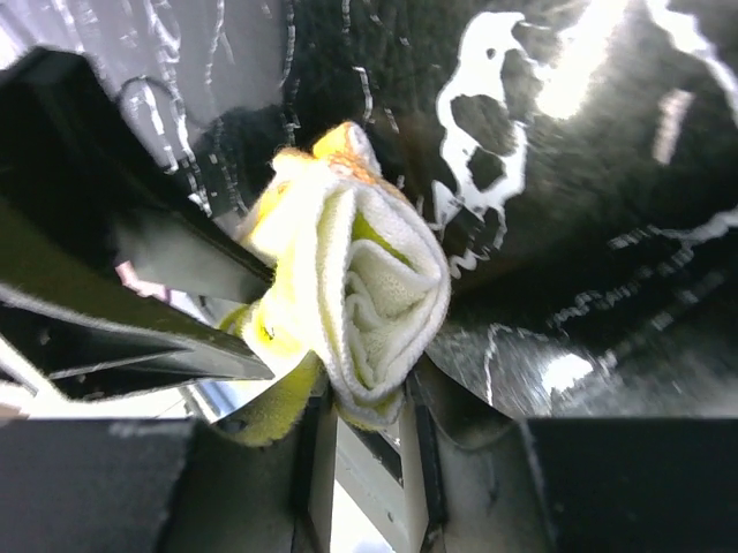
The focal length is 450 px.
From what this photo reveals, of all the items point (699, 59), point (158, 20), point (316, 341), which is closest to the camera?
point (699, 59)

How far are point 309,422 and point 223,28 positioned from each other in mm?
138

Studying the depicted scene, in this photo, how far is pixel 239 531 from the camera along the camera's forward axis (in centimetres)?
4.9

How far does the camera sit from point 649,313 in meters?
0.089

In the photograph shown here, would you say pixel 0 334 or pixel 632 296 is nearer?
pixel 632 296

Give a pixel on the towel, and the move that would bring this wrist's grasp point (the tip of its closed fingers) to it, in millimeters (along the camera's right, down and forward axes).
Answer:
[369,300], offset (1, -15, -32)

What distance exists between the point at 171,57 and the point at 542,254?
0.182 m

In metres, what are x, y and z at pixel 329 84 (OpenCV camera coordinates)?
(-0.012, -0.055, 0.126)

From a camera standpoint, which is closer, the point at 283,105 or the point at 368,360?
the point at 368,360

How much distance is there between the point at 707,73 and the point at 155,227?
173 mm

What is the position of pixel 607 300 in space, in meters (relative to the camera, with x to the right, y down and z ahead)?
(0.049, 0.004, 0.095)

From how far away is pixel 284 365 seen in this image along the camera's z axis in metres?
0.152

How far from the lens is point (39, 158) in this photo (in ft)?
0.461

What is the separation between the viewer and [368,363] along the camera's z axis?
0.381ft

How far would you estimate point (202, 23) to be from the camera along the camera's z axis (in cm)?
16.1

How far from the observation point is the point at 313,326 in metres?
0.105

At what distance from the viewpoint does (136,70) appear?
0.778 ft
